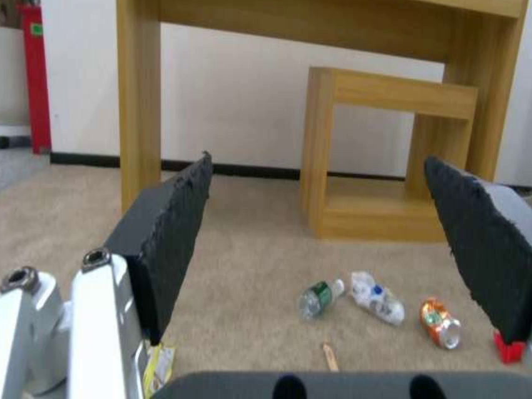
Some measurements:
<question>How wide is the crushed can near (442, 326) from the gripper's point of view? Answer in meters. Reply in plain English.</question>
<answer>Width-wise, the crushed can near (442, 326) comes in at 0.069 meters.</answer>
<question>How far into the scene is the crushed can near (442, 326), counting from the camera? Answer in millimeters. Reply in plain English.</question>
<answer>The z-distance from the camera to the crushed can near (442, 326) is 715 millimeters.</answer>
